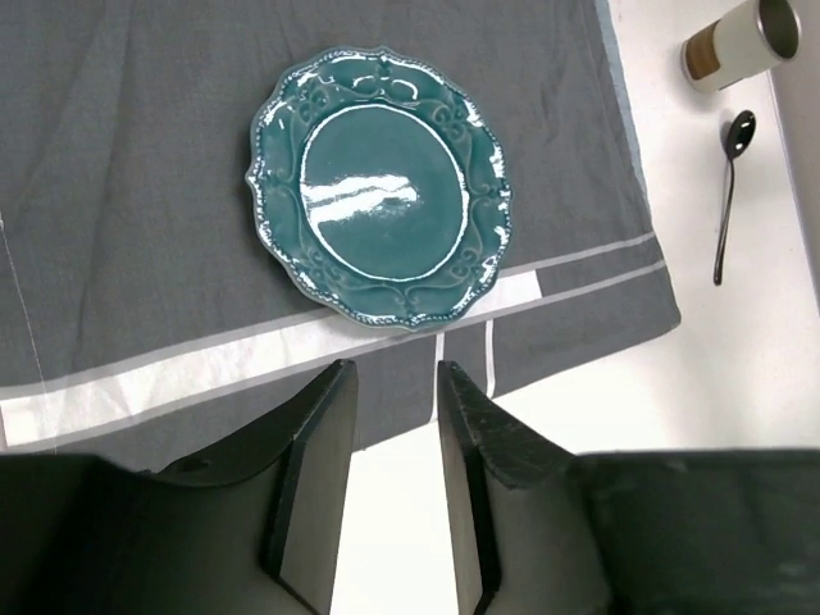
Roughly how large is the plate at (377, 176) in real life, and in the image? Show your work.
Actual size ≈ 20.5 cm
Edge pixels: (374, 326), (384, 48)
Size in pixels = √((384 - 374)² + (326 - 48)²) = 278 px
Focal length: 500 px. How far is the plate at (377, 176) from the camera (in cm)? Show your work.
Depth = focal length × actual size / size in pixels = 500 × 20.5 / 278 = 36.9 cm
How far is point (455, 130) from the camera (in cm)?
39.3
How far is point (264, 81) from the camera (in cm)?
33.6
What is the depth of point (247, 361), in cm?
31.6
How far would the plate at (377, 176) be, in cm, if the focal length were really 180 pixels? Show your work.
Depth = focal length × actual size / size in pixels = 180 × 20.5 / 278 = 13.3 cm
